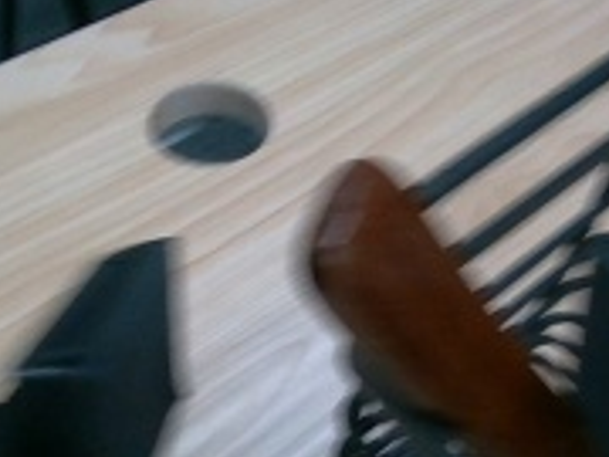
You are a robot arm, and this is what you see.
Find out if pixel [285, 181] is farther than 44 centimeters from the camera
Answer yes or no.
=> No.
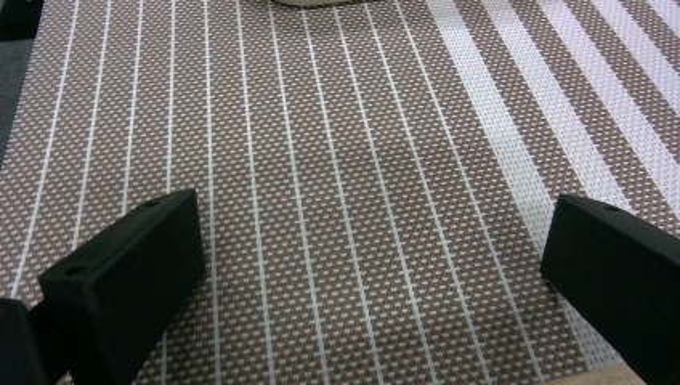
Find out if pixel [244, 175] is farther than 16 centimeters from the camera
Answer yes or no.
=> No.
